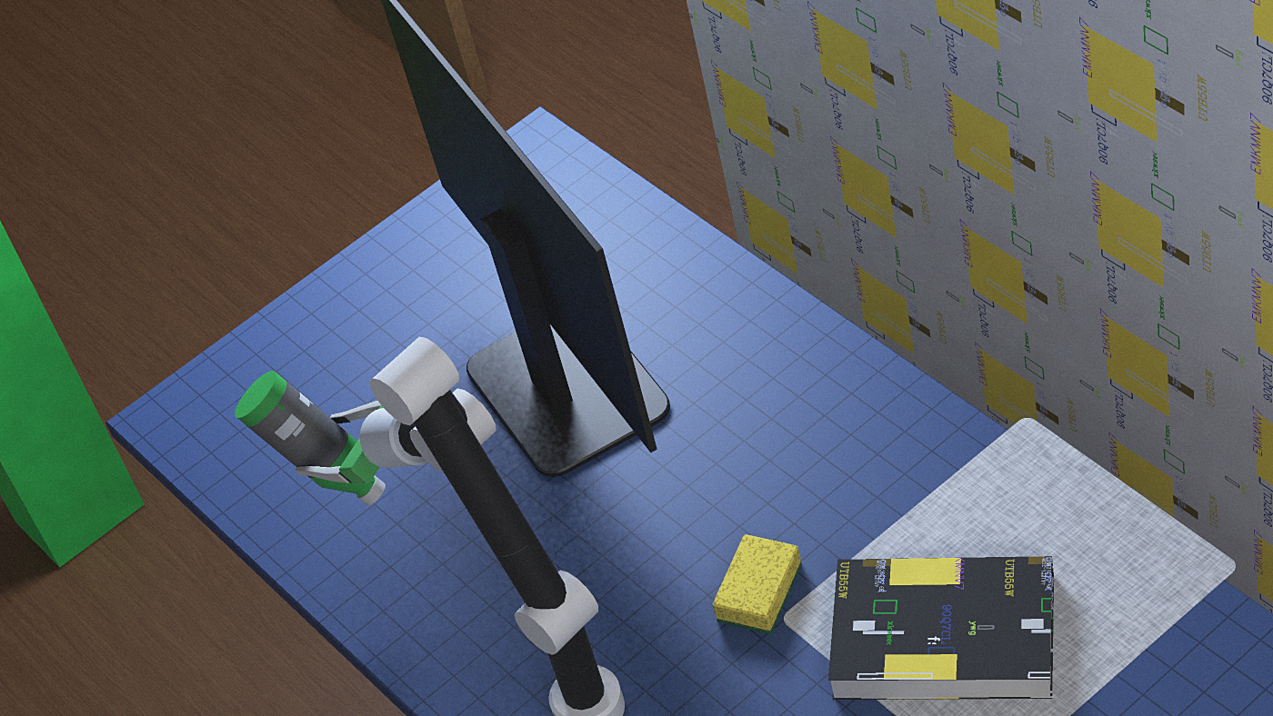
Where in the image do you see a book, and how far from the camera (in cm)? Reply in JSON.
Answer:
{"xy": [943, 629], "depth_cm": 271.1}

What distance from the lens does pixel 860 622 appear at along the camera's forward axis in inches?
107.65

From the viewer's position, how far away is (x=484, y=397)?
10.068 feet

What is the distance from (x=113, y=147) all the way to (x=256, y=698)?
4.183 feet

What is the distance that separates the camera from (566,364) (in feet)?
10.081

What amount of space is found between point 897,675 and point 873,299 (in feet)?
3.265

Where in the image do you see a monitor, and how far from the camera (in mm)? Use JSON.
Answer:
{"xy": [533, 282], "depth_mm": 2885}

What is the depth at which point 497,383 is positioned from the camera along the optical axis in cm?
307.2

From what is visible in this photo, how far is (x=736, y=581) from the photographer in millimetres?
2800

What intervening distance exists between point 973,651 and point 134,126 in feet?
8.312

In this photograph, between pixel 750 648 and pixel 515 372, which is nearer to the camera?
pixel 750 648

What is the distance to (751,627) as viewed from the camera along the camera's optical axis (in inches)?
109.89

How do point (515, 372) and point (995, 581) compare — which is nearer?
point (995, 581)

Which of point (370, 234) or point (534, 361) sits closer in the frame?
point (534, 361)

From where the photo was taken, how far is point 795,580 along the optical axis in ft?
9.274

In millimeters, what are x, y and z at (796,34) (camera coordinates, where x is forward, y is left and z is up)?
(3309, -197, 399)

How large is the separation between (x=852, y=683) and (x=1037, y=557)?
235mm

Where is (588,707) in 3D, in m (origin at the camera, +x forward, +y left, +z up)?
(2.723, 0.048, -0.355)

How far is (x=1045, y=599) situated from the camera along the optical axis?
8.902 ft
